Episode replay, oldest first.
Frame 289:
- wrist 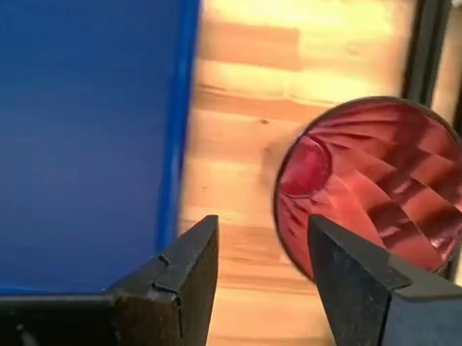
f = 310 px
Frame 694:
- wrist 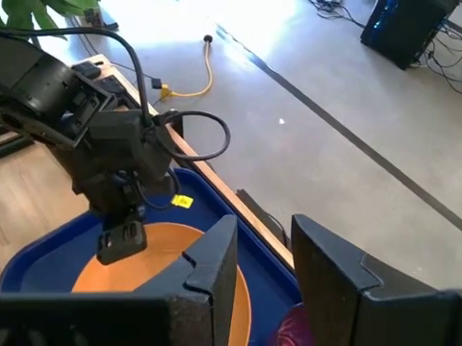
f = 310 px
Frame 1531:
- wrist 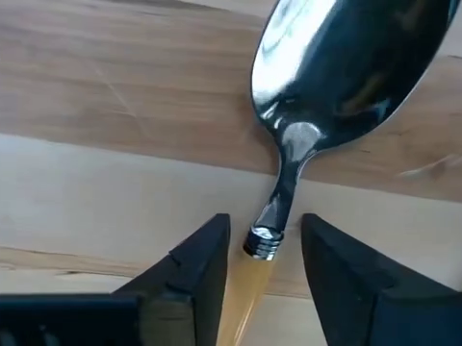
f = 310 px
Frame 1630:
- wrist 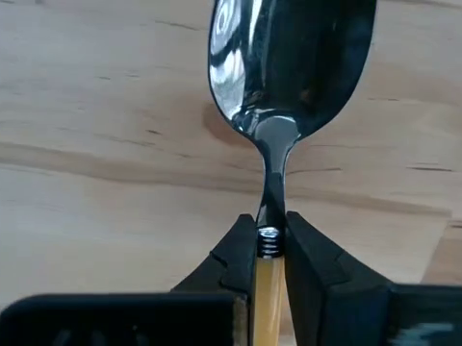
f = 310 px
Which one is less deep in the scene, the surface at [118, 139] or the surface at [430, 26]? the surface at [430, 26]
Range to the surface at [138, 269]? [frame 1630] approx. 16.0 centimetres
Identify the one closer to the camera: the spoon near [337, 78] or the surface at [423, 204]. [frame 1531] the spoon near [337, 78]
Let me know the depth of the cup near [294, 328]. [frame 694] approx. 33.0 centimetres
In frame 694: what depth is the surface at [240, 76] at approx. 224.0 centimetres
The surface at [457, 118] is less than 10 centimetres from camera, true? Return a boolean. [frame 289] false
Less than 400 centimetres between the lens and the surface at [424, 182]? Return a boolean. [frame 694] true
